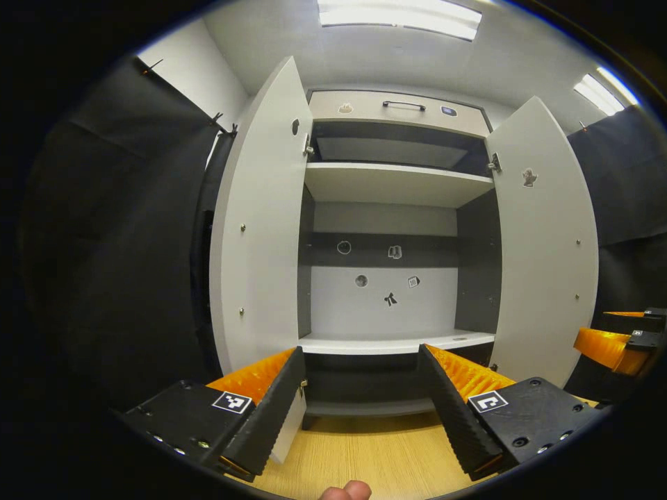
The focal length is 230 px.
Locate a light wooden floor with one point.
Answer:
(368, 451)

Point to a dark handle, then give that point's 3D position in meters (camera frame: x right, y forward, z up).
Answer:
[404, 104], at (0.157, 0.422, 0.416)

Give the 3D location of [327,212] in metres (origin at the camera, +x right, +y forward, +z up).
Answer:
(-0.020, 0.669, 0.131)

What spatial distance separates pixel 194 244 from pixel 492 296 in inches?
42.41

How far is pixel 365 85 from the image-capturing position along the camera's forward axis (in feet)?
1.441

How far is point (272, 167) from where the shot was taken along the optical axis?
0.931 ft

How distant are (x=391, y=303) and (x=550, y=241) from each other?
1.572 feet

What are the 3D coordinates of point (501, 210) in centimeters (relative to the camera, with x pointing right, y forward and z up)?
(37.3, 38.9, 10.7)

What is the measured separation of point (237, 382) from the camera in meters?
0.092

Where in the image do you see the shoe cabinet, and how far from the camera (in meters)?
[382,187], 0.525 meters

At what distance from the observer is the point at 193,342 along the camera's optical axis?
29.40 inches

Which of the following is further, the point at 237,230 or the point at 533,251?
the point at 533,251

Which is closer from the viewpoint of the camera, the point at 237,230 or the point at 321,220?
the point at 237,230

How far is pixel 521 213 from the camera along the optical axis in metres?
0.322

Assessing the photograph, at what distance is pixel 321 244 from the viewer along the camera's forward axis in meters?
0.662

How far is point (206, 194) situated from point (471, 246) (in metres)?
1.073

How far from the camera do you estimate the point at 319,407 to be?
1.258ft

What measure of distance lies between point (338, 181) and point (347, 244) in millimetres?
226

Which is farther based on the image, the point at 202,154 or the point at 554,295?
the point at 202,154

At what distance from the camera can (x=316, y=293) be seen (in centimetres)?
64.9
